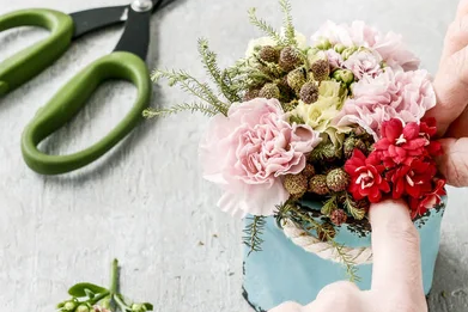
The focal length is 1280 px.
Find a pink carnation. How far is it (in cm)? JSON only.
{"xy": [254, 156], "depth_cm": 64.6}
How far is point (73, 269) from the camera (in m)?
0.80
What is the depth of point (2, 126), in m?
0.86
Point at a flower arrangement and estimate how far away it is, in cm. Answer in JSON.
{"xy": [315, 127], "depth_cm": 66.0}
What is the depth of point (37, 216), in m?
0.82
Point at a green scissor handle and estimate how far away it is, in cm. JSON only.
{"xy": [74, 105], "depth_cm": 85.6}
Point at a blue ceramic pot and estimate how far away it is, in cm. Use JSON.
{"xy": [315, 271], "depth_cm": 72.2}
